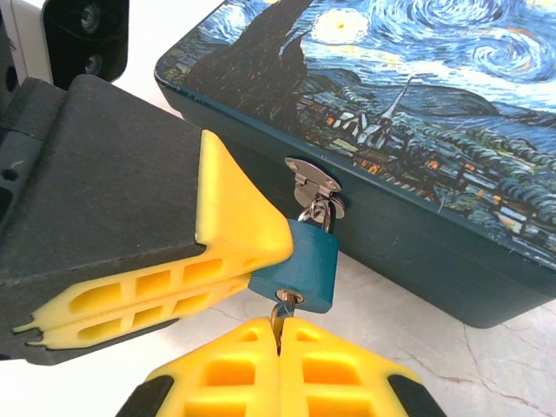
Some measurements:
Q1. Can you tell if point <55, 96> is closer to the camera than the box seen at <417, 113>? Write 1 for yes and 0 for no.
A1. 1

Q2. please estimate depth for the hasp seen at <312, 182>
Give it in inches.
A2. roughly 5.0 inches

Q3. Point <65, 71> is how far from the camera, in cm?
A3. roughly 11.7 centimetres

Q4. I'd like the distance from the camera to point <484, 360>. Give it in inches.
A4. roughly 5.6 inches

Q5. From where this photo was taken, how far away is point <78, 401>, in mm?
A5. roughly 156 millimetres

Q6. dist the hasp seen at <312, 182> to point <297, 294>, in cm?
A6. roughly 4.4 centimetres

